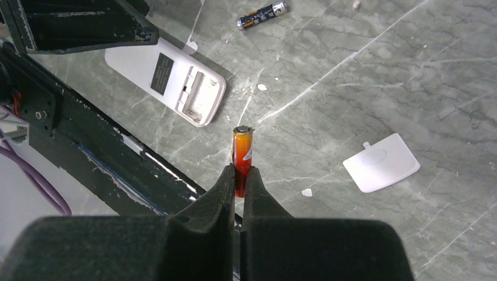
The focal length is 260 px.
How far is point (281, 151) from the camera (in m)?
0.238
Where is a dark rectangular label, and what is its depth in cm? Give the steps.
Pixel: (164, 62)
Opposite edges: (157, 91), (167, 56)
Apparent size = √((167 - 157)² + (91 - 56)²) = 36 px
Physical size ≈ 3.5 cm
Distance from the camera = focal length × physical size / apparent size = 260 × 3.5 / 36 = 25.3 cm
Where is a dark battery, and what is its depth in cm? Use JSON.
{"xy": [258, 17], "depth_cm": 20.1}
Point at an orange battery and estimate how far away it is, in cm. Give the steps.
Pixel: (242, 132)
Opposite edges: (232, 161), (251, 162)
Apparent size = √((251 - 232)² + (162 - 161)²) = 19 px
Physical size ≈ 1.0 cm
Distance from the camera = focal length × physical size / apparent size = 260 × 1.0 / 19 = 13.7 cm
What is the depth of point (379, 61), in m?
0.187
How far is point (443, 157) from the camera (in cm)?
19.0
